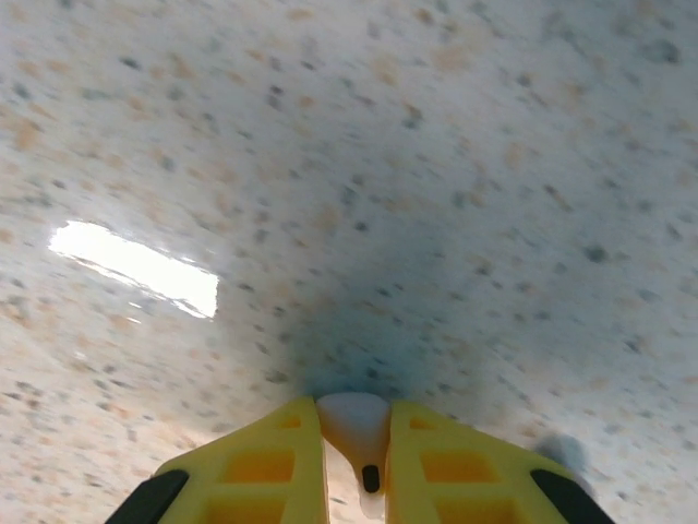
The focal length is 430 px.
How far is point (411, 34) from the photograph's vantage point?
0.232 feet

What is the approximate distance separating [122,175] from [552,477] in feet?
0.281

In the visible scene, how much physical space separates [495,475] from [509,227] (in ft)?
0.144

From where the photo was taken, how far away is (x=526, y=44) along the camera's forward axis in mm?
72

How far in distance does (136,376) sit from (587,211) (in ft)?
0.320

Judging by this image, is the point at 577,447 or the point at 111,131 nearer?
the point at 111,131

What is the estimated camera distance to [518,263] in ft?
0.278

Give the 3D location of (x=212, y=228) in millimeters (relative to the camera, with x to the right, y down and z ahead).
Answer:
(-26, -7, 80)

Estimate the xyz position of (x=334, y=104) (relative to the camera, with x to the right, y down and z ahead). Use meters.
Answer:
(-0.003, -0.028, 0.074)

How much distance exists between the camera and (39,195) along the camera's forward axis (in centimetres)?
7.7

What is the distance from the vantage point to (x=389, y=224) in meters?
0.081

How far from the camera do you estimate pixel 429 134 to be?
0.076 m

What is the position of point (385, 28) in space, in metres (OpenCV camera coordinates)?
(0.006, -0.039, 0.070)

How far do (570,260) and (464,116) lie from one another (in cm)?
3.6

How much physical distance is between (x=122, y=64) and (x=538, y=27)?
0.070 meters

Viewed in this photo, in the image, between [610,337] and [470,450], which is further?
[610,337]

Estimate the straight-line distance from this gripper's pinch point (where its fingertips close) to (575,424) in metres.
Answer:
0.051

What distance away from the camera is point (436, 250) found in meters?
0.083

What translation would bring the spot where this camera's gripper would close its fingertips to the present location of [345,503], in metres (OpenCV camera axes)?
(-0.003, 0.023, 0.011)

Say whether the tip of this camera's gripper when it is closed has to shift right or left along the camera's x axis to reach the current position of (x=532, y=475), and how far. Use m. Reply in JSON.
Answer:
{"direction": "right", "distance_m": 0.025}

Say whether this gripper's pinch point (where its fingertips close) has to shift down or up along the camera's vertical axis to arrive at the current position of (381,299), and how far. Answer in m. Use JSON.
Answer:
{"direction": "up", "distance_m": 0.028}

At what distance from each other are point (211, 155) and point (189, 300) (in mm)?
29

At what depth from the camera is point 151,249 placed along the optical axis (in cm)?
8.1

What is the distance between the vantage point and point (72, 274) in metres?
0.082
